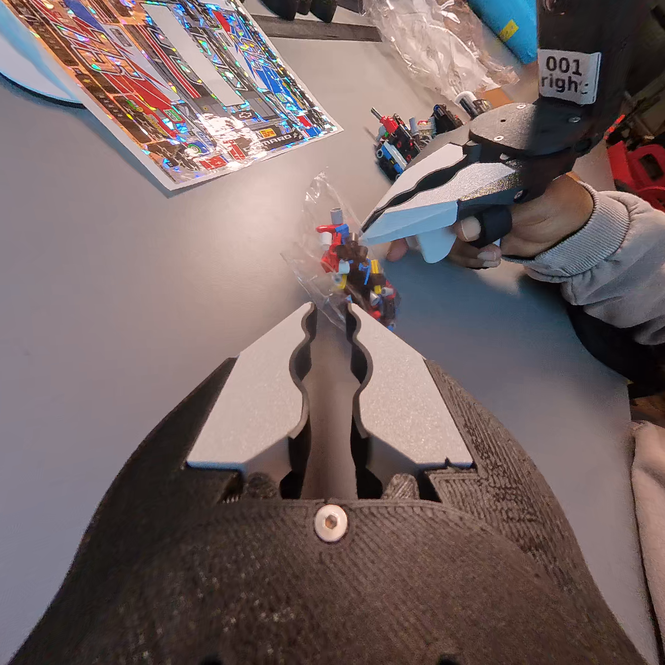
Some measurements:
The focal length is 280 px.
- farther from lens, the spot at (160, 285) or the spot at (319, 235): The spot at (319, 235)
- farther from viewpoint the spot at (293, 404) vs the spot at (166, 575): The spot at (293, 404)
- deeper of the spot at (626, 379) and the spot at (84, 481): The spot at (626, 379)
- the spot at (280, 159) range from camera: 22.1 cm
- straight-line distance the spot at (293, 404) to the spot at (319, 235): 12.5 cm
